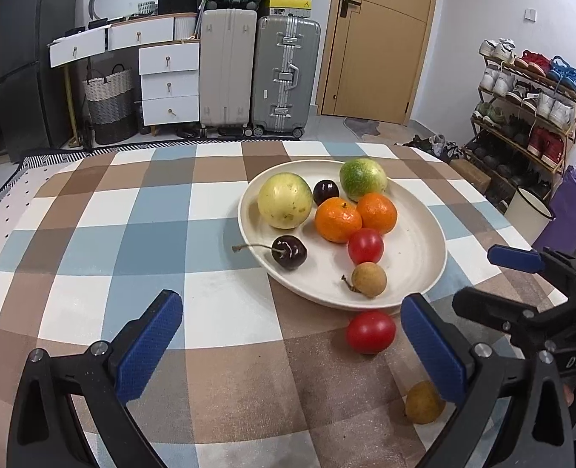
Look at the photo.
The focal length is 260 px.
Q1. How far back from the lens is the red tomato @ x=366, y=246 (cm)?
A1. 23.3

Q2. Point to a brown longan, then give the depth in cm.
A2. x=368, y=279, 21.2 cm

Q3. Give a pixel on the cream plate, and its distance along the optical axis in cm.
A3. x=417, y=265, 25.8 cm

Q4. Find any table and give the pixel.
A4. x=128, y=223

